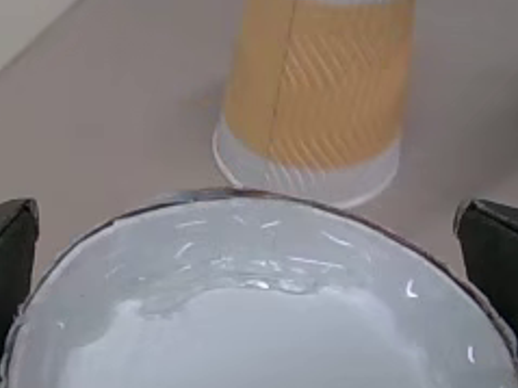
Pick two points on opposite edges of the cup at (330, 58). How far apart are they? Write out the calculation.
Physical size ~ 5.9 cm
Endpoints: (238, 40), (408, 74)
Size in pixels = sqrt((408 - 238)**2 + (74 - 40)**2) = 173 px
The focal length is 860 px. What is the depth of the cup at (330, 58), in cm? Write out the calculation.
Distance from the camera = focal length * physical size / size in pixels = 860 * 5.9 / 173 = 29.3 cm
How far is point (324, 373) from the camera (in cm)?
8.0
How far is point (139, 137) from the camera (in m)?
0.338
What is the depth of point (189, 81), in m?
0.368
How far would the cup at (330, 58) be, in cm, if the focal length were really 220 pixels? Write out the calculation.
Distance from the camera = focal length * physical size / size in pixels = 220 * 5.9 / 173 = 7.5 cm
